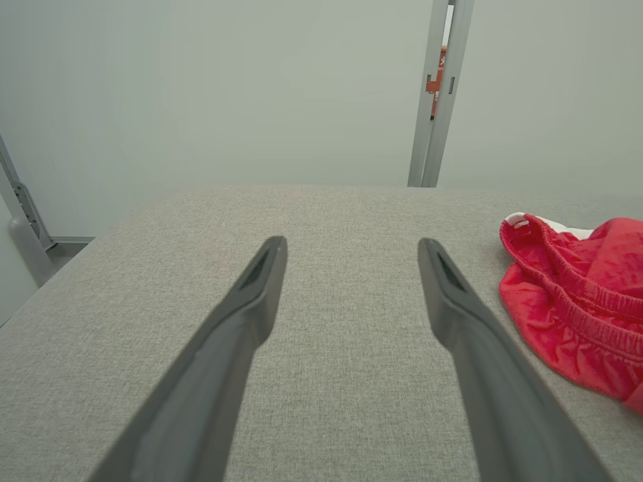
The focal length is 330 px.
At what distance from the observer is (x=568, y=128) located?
0.719 metres

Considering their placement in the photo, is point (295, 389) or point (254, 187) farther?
point (254, 187)

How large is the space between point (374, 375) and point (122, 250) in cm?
29.8

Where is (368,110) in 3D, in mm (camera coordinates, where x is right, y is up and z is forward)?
(105, 293, 718)

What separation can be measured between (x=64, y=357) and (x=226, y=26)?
2.125ft

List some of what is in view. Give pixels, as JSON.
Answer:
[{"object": "garment", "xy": [623, 321]}]

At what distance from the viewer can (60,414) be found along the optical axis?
20.8cm

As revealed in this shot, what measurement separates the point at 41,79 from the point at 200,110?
342 mm

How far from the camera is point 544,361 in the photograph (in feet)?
0.732

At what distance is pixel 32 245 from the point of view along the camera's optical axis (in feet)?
2.212

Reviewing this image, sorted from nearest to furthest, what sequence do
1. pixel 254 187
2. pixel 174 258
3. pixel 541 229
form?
pixel 541 229, pixel 174 258, pixel 254 187

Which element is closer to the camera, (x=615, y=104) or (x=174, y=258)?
(x=174, y=258)

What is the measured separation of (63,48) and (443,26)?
0.781 m

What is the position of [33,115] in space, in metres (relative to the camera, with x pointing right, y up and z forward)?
(-0.653, 0.285, 0.739)

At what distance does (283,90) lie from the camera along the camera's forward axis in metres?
0.700

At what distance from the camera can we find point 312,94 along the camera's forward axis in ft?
2.306

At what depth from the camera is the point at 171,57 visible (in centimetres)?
67.1

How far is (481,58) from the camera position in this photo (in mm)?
651
